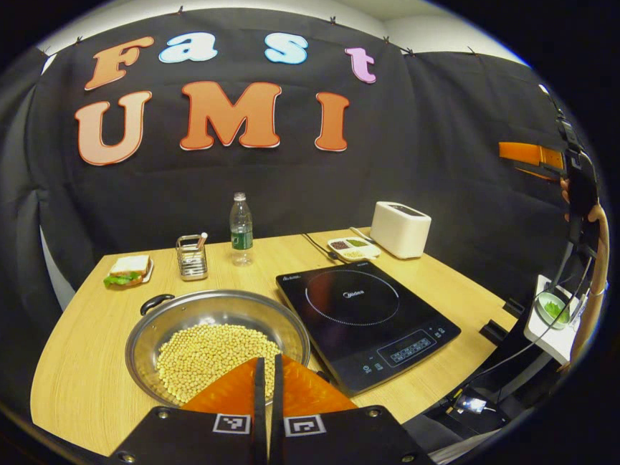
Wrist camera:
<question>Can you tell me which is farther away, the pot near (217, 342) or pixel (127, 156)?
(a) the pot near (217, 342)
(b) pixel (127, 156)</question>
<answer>b</answer>
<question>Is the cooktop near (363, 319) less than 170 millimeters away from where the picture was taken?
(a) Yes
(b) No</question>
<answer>b</answer>
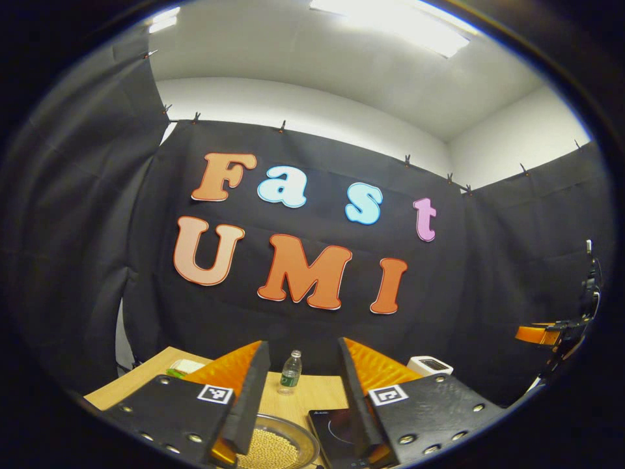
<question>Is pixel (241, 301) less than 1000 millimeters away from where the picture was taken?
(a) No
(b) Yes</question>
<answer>b</answer>
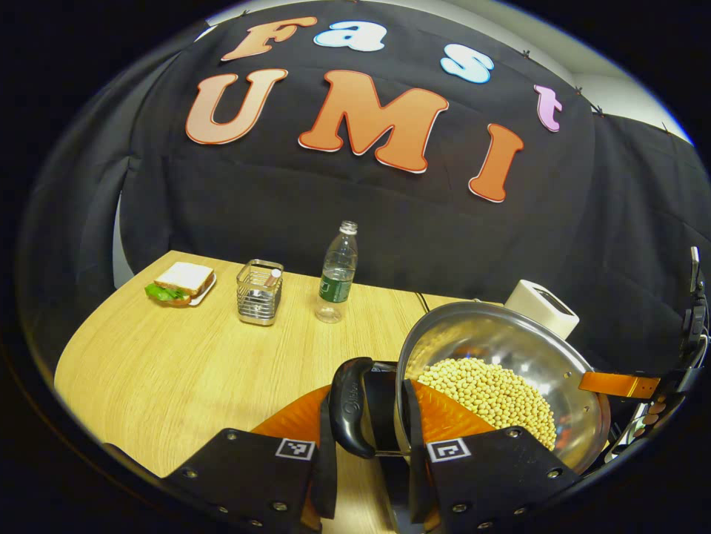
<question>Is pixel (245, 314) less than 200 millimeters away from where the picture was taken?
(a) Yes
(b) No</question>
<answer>b</answer>
